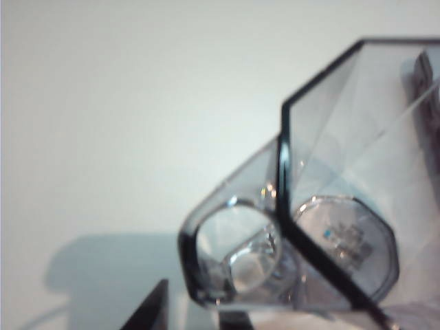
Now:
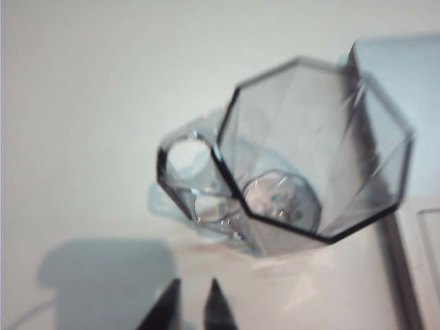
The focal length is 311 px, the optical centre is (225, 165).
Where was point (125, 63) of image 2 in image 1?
[131, 68]
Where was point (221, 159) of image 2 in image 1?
moved
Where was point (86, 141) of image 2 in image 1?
[78, 161]
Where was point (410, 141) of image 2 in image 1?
out of view
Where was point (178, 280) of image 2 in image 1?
on the gripper
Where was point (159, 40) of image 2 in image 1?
[172, 41]
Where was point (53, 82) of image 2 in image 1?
[47, 90]
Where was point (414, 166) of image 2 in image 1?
out of view
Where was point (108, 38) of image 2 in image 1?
[114, 39]
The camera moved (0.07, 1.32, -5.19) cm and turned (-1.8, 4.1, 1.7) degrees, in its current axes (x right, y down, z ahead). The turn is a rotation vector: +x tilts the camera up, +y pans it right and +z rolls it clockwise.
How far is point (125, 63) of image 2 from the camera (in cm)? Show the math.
In image 1: (131, 68)
Lens distortion: small
With the camera's turn undone = (131, 68) rotated by (1.8, -4.1, -1.7) degrees = (102, 58)
Disparity in x = 102 - 125 = -23 px
Pixels from centre = 102 - 225 = -123 px
Depth = (focal length * move right - pixels from centre * move ahead) / disparity = (311 * 0.07 - (-123) * (-5.19)) / (-23) = (21.77 - 638.37) / (-23) = -616.6 / (-23) = 26.8 cm
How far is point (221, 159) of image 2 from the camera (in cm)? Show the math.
In image 1: it moved, so can't triangulate
Depth by eye ~ 12.3 cm
